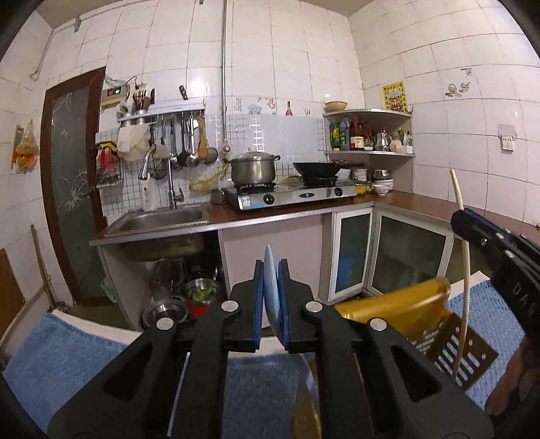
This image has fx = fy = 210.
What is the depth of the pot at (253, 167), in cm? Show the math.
Physical span ≈ 23.1 cm
Edge pixels: (231, 170), (274, 165)
Span in the image = √((274 - 231)² + (170 - 165)²) = 43 px
Depth = focal length · physical span / span in the image = 210 · 23.1 / 43 = 112.8 cm
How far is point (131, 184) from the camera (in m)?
1.176
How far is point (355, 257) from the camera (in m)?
1.228
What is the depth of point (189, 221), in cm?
91.1
